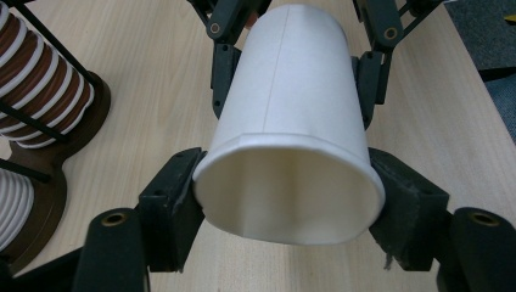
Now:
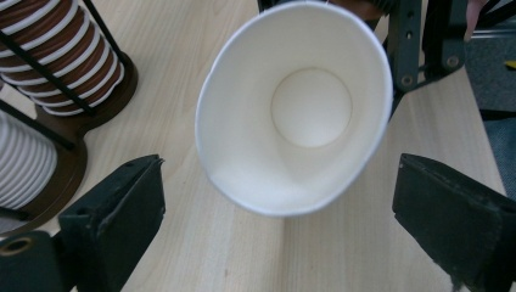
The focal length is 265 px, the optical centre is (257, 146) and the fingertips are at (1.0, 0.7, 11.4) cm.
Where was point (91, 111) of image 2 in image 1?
[65, 138]
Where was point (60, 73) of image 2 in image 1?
[19, 104]
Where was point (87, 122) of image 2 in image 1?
[61, 150]
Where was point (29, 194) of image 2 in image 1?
[7, 235]
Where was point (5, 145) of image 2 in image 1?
out of view
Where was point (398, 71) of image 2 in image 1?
[376, 28]
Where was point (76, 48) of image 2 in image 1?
[31, 75]
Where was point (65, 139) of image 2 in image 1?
[39, 172]
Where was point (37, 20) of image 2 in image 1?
out of view
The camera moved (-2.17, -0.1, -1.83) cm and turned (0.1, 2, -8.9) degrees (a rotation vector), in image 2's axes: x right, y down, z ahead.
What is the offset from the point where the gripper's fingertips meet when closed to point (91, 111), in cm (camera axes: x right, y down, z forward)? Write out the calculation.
In image 1: (65, 138)
Lens distortion: small
Corrected for the turn = (65, 138) rotated by (-0.1, -2, 8.9) degrees = (54, 107)
Parallax in x = 54 − 91 = -37 px
Pixels from centre = 54 − 257 = -203 px
Depth = (focal length × move right − pixels from centre × move ahead) / parallax = (265 × (-2.17) − (-203) × (-1.83)) / (-37) = (-575.05 − 371.49) / (-37) = -946.54 / (-37) = 25.6 cm
Right of the camera ≈ -16.2 cm
Down from the camera ≈ -3.4 cm
From the fingertips = (right, down, depth) − fingertips = (-16.2, -3.4, 25.6) − (1.0, 0.7, 11.4) = (-17.2, -4.1, 14.2) cm
Between the fingers? no
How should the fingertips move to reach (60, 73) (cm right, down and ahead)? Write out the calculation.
In image 1: (19, 104)
Lens distortion: small
Corrected for the turn = (19, 104) rotated by (-0.1, -2, 8.9) degrees = (12, 65)
Parallax in x = 12 − 60 = -48 px
Pixels from centre = 12 − 257 = -245 px
Depth = (focal length × move right − pixels from centre × move ahead) / parallax = (265 × (-2.17) − (-245) × (-1.83)) / (-48) = (-575.05 − 448.35) / (-48) = -1023.4 / (-48) = 21.3 cm
Right of the camera ≈ -16.1 cm
Down from the camera ≈ -5.9 cm
From the fingertips = (right, down, depth) − fingertips = (-16.1, -5.9, 21.3) − (1.0, 0.7, 11.4) = (-17.1, -6.6, 9.9) cm
Between the fingers? no
